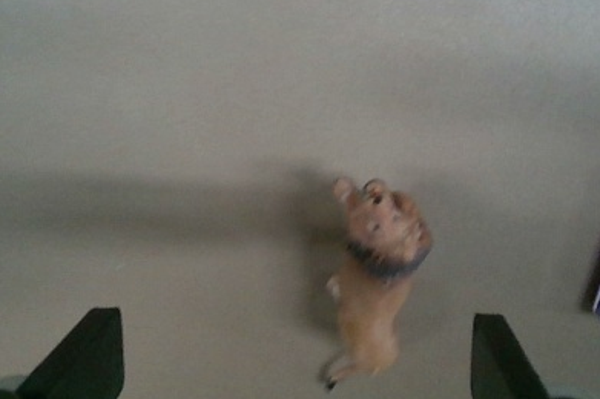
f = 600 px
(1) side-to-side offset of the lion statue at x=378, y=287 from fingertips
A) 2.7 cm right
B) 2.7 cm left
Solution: A
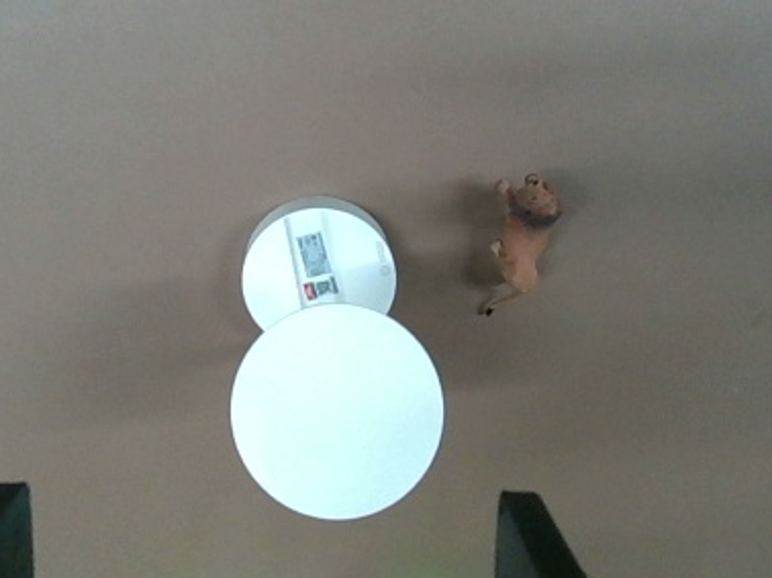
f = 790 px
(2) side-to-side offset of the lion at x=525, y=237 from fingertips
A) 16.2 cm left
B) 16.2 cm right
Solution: B
